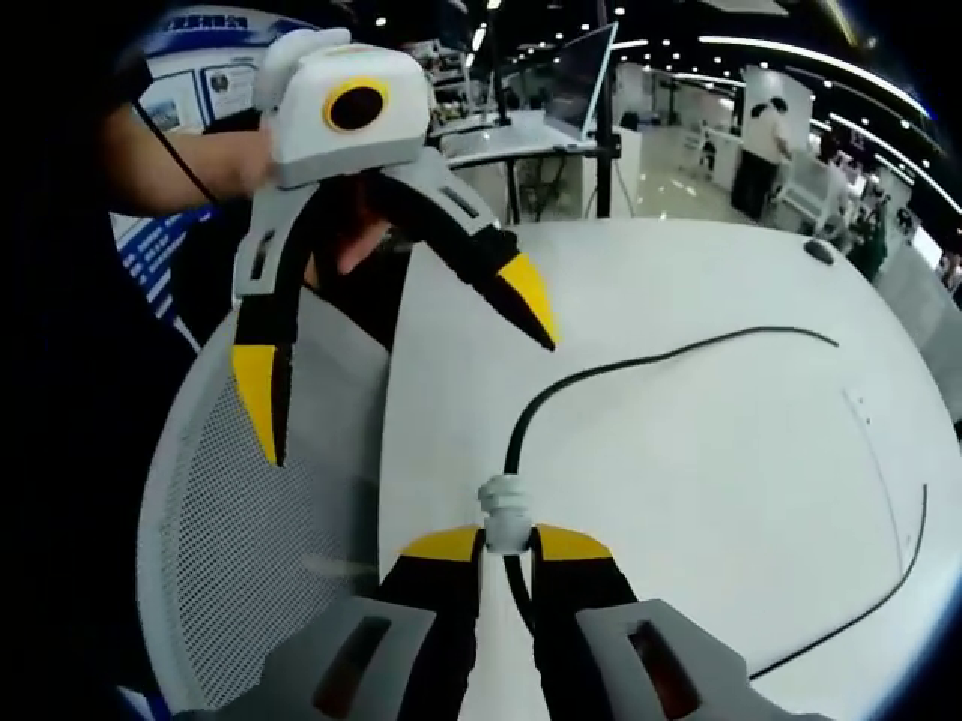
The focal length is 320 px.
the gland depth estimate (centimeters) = 11
